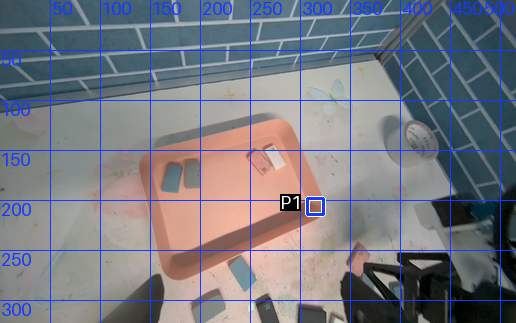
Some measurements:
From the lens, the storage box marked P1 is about 13.0 inches away.
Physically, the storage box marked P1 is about 11.1 inches in length.
